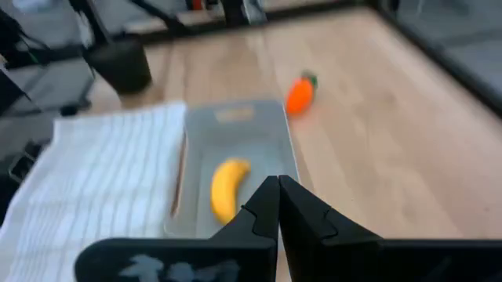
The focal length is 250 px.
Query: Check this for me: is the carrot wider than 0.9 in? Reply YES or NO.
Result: YES
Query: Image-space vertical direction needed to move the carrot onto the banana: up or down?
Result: down
